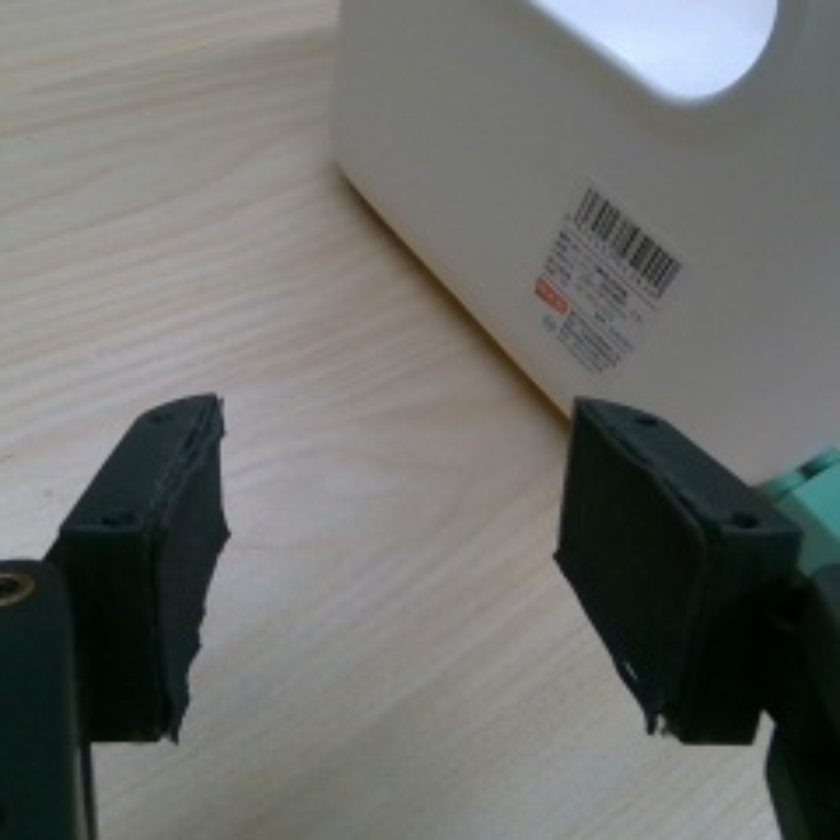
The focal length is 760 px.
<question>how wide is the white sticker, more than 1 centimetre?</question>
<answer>yep</answer>
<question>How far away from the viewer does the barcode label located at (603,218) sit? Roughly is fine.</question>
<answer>15 centimetres</answer>
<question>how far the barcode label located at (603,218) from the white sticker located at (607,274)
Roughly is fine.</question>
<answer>1 centimetre</answer>
